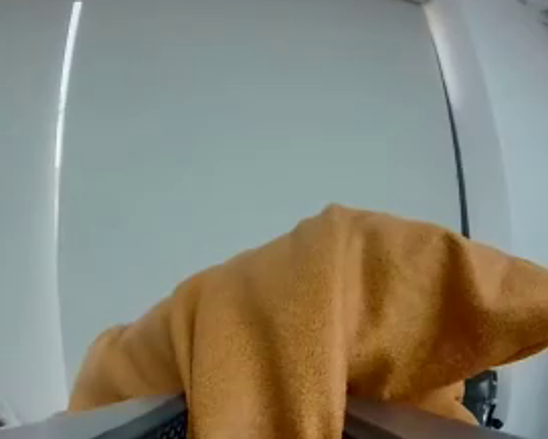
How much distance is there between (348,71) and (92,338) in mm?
1395

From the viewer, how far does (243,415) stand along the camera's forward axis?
0.081m

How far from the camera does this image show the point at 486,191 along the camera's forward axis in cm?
118.8

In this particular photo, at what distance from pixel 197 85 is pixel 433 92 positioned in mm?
1071

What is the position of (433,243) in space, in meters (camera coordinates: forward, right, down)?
(0.103, 0.057, 0.008)

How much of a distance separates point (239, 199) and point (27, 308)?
2.706ft

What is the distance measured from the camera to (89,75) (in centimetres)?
94.2

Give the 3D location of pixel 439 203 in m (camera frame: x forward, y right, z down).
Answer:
(1.256, 0.724, -0.074)

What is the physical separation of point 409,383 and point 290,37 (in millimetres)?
1322

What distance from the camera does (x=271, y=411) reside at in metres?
0.083

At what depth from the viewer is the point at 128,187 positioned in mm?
945

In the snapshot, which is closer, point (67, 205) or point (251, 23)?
point (67, 205)

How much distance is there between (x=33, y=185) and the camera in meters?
0.865

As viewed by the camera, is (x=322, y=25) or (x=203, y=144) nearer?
(x=203, y=144)

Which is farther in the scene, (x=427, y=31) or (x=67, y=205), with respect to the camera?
(x=427, y=31)

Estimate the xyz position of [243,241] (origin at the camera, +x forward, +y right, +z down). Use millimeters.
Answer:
(1025, -102, 75)

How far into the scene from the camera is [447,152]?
4.251 feet

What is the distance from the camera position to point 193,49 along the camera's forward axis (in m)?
1.043

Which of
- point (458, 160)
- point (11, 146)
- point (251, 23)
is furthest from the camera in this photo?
point (458, 160)

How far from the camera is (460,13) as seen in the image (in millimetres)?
1192

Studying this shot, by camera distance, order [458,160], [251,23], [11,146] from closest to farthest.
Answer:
[11,146] → [251,23] → [458,160]

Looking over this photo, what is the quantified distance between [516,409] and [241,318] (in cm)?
162.1

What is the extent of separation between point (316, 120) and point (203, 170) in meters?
0.471
